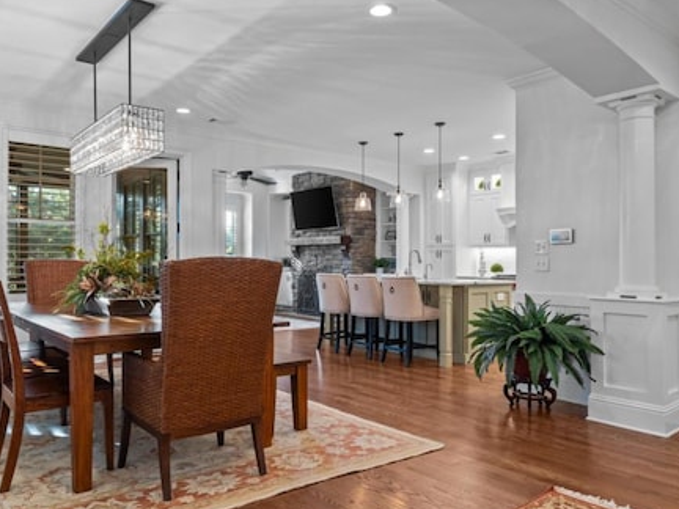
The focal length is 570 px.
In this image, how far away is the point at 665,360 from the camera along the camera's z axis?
3699 mm

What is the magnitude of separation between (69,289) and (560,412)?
3.38 m

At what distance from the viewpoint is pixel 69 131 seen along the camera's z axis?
565cm

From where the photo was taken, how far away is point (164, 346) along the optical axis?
95.7 inches

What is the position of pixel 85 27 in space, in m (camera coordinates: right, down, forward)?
(-1.65, -1.48, 3.59)

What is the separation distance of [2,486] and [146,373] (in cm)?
81

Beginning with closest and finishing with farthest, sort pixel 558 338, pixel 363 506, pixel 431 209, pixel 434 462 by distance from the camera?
pixel 363 506, pixel 434 462, pixel 558 338, pixel 431 209

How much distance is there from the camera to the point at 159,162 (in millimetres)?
6394

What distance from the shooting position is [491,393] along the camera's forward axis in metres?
4.64

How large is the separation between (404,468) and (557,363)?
1.48 meters

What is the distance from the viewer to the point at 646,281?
12.6ft

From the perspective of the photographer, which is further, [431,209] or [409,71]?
[431,209]

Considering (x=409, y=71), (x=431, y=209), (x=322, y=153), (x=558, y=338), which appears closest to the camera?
(x=558, y=338)

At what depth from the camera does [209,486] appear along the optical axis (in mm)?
2655

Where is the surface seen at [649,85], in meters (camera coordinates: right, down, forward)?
(1.94, -1.06, 3.64)

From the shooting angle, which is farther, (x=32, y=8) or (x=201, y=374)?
(x=32, y=8)

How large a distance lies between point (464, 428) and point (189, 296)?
2.11 metres

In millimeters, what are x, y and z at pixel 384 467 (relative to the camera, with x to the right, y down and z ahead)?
(224, 1083, 2961)

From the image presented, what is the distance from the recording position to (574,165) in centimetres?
433

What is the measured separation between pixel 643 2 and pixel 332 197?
7.89m

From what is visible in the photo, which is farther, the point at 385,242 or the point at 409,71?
the point at 385,242

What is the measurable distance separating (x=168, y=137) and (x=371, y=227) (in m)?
5.19

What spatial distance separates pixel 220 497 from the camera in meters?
2.54
